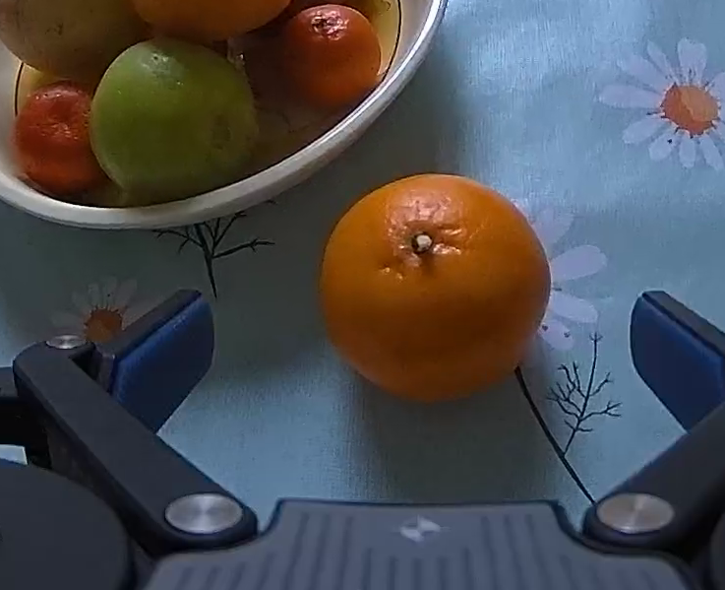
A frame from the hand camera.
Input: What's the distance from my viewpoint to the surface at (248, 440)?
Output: 8 inches
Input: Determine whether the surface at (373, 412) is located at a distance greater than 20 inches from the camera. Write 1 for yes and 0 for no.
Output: 0
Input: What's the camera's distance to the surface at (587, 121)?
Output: 9 inches
